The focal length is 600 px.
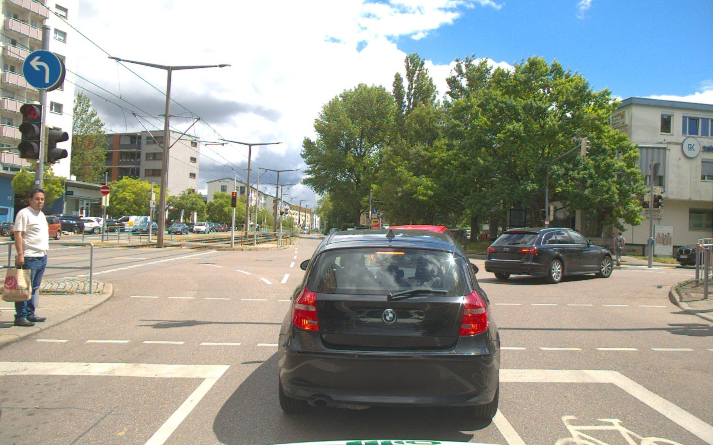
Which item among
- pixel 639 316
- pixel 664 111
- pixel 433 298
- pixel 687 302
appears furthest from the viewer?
pixel 664 111

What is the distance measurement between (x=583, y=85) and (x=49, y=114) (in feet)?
199

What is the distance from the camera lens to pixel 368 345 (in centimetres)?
420

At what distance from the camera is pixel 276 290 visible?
13.0 meters

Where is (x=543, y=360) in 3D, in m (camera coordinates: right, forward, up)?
(2.02, 6.72, -1.51)

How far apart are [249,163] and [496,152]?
28.8 m

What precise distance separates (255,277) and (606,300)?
885 cm

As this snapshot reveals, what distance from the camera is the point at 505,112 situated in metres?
39.5

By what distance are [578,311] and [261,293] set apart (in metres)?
6.22

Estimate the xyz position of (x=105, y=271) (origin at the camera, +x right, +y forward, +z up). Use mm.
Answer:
(-7409, 17284, -1441)

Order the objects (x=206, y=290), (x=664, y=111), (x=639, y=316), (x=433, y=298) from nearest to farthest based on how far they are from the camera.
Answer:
1. (x=433, y=298)
2. (x=639, y=316)
3. (x=206, y=290)
4. (x=664, y=111)

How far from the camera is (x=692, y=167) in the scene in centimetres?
4315

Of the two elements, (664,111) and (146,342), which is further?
(664,111)

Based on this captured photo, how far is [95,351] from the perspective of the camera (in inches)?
268

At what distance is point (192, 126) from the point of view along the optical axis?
33223 mm

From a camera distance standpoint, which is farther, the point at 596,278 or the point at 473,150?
the point at 473,150

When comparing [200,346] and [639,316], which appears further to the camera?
[639,316]

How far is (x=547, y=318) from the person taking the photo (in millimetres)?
9721

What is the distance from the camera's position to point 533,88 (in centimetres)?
3835

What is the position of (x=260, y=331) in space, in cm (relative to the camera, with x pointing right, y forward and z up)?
(-141, 828, -148)

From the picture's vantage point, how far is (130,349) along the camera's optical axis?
22.8ft

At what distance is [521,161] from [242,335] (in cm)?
3075

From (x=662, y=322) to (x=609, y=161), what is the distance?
28.4 m
